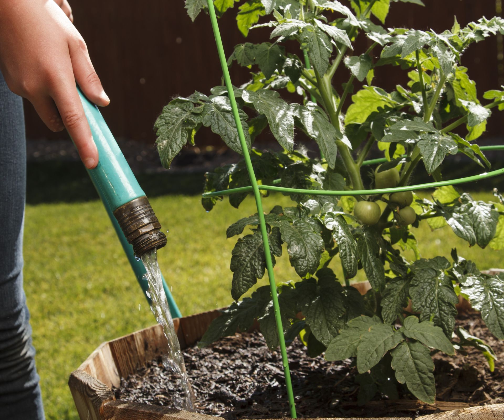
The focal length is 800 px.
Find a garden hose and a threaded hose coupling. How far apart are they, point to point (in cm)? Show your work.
Garden hose: at (125, 200), depth: about 63.9 cm
Threaded hose coupling: at (140, 226), depth: about 63.5 cm
Gap across the image: about 2.4 cm
Depth gap = 63.9 - 63.5 = 0.4 cm
Total distance = sqrt(gap across the image^2 + depth gap^2) = sqrt(2.4^2 + 0.4^2) = 2.4 cm
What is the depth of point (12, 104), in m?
0.859
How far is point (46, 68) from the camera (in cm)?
65.2
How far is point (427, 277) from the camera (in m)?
0.751
